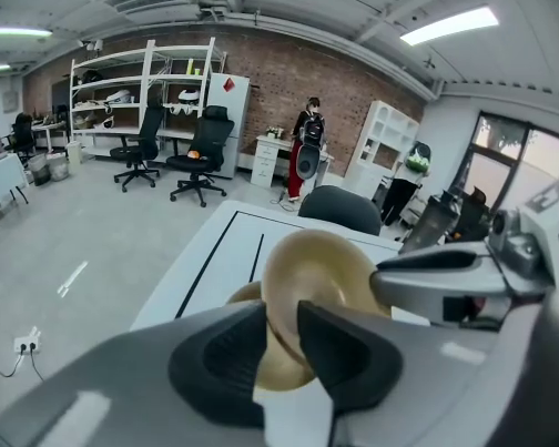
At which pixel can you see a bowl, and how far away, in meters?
311,273, 0.15 metres
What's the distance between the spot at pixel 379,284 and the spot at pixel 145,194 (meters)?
2.34
